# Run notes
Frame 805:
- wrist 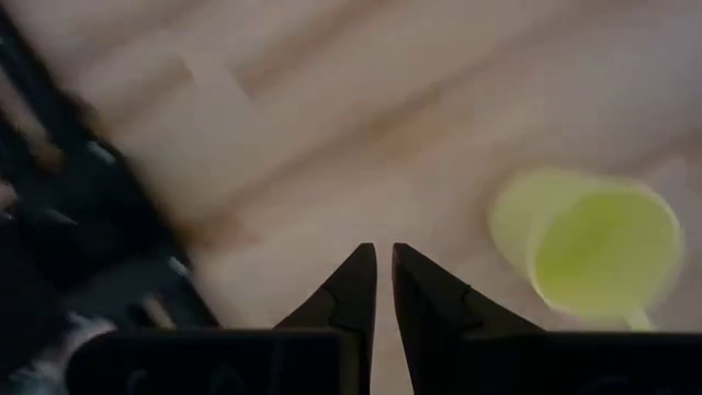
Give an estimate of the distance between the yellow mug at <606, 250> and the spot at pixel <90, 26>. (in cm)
approx 41.2 cm
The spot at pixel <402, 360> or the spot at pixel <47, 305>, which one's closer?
the spot at pixel <47, 305>
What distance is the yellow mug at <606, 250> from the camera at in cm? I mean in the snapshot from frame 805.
I'd estimate 23.5 cm.
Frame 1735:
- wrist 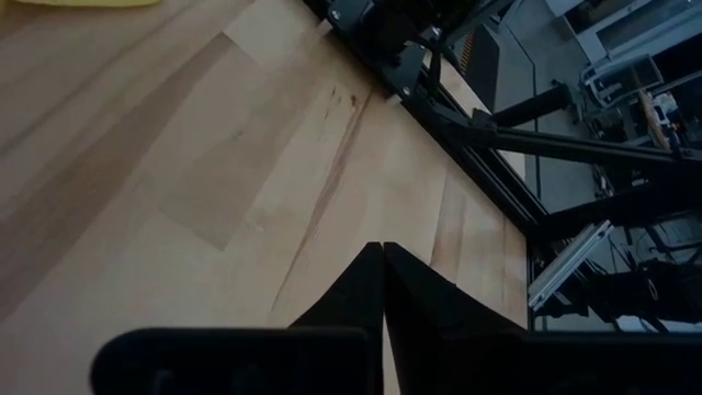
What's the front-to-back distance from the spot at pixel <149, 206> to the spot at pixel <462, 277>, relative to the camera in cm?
Depth difference is 18.7 cm.
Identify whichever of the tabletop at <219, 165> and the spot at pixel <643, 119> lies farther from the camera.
The more distant is the spot at pixel <643, 119>.
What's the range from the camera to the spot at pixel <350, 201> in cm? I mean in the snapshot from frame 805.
Around 30.0 cm.
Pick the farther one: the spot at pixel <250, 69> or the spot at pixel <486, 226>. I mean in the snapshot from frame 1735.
The spot at pixel <486, 226>, by depth.
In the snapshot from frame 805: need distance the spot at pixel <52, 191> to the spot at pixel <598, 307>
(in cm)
The distance is about 39.9 cm.
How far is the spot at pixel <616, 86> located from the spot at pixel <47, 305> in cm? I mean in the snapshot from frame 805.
Approximately 44.2 cm.
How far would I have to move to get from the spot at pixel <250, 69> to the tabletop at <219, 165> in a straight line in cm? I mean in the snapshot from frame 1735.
About 9.4 cm, straight-line.
